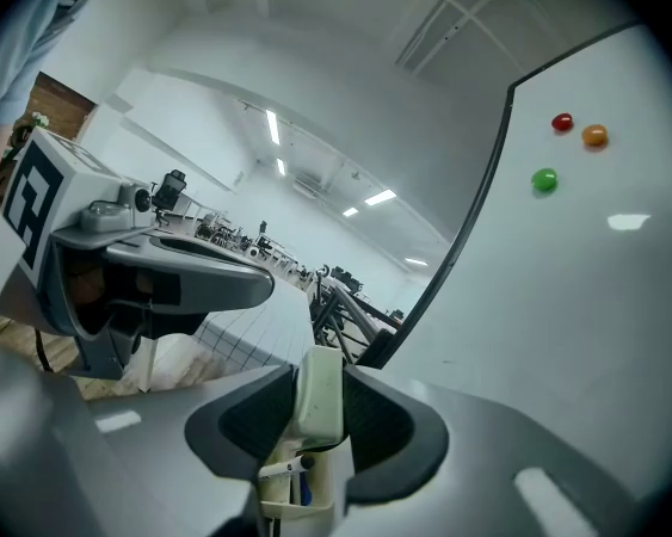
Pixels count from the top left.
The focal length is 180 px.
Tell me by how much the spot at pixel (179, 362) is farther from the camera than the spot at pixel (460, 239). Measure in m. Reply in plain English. Relative to the camera, the spot at pixel (179, 362) is deeper than the spot at pixel (460, 239) by 0.75 metres.
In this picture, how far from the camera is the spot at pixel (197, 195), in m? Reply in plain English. The spot at pixel (197, 195) sits 3.98 metres from the camera.
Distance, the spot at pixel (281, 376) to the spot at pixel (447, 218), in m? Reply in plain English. Between the spot at pixel (281, 376) and the spot at pixel (447, 218), the distance is 2.13 metres.
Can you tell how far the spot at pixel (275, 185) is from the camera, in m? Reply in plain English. The distance between the camera and the spot at pixel (275, 185) comes out to 5.27 metres.
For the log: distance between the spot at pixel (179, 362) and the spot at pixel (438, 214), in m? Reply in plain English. The 3D distance between the spot at pixel (179, 362) and the spot at pixel (438, 214) comes to 2.65 metres.
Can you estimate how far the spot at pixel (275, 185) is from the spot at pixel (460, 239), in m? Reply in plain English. The segment joining the spot at pixel (460, 239) and the spot at pixel (275, 185) has a length of 6.06 metres.
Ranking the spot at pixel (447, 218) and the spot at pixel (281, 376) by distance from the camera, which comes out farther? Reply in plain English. Seen from the camera, of the spot at pixel (447, 218) and the spot at pixel (281, 376) the further one is the spot at pixel (447, 218).
